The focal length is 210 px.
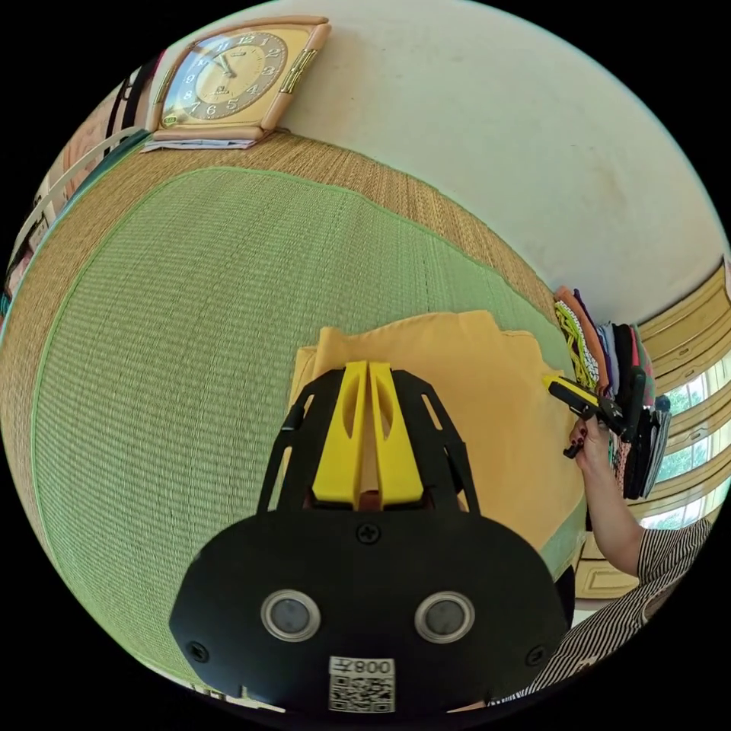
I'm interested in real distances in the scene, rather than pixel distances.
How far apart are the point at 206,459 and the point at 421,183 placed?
0.743 m

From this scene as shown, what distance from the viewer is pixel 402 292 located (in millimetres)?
286

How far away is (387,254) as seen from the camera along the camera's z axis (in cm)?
30.1

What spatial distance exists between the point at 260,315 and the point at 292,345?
47 mm

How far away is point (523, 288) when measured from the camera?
1.764ft

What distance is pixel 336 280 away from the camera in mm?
245

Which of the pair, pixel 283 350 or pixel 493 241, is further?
pixel 493 241

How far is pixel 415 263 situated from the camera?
32.0 centimetres

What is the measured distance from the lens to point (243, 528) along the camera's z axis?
0.146 ft

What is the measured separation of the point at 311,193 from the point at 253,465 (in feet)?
1.293

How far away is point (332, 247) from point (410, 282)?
124 millimetres

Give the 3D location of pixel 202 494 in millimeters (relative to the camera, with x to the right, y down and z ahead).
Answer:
(-140, 104, 129)

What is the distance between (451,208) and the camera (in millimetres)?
486

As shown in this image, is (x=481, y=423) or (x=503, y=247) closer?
(x=481, y=423)

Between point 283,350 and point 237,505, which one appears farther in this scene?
point 283,350

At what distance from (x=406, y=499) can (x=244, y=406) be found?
0.162 m

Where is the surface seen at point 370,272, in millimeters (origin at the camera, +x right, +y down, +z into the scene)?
(2, -135, 275)

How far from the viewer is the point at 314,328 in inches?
8.48

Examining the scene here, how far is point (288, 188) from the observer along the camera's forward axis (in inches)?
10.34

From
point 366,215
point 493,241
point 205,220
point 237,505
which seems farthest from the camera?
point 493,241

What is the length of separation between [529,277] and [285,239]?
82.3 cm

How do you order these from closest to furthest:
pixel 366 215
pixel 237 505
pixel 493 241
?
pixel 237 505 < pixel 366 215 < pixel 493 241

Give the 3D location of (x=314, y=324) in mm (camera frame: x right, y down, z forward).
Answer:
(-57, -48, 217)
